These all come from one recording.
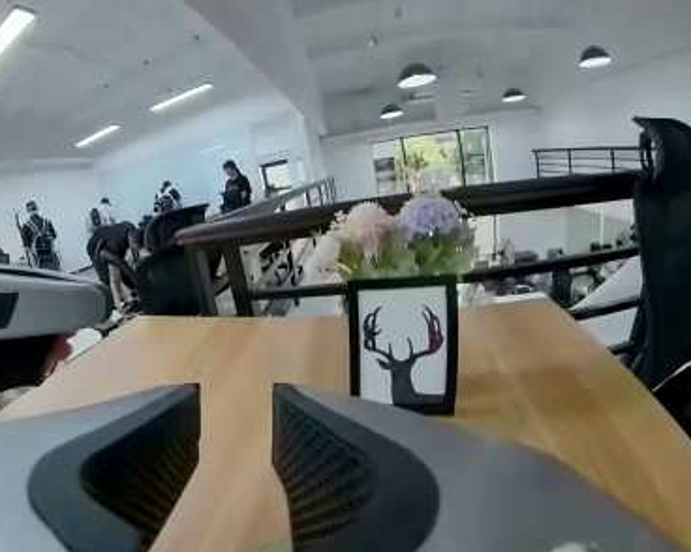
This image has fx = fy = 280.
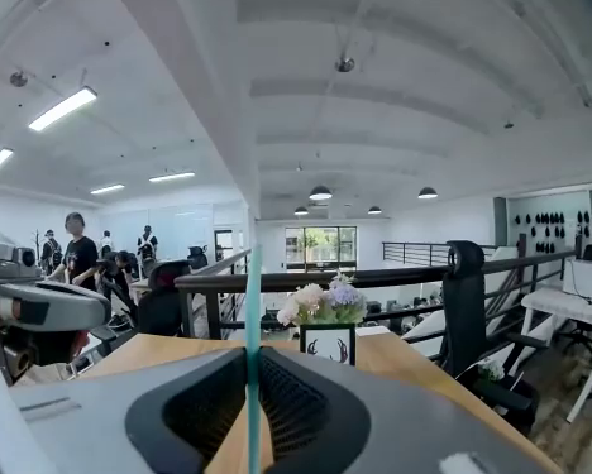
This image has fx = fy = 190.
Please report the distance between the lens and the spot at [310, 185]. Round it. 21 feet
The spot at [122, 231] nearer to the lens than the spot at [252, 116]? No
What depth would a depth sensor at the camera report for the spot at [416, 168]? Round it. 19 feet
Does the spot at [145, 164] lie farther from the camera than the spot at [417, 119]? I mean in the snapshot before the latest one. No
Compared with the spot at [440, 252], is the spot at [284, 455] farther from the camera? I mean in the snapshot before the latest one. No
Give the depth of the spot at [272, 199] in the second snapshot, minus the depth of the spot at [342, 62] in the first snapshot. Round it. 7 feet
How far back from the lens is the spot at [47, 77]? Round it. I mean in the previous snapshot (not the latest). 6 feet
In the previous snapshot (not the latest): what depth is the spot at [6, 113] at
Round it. 6 feet
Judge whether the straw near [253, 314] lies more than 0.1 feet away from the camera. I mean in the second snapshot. Yes
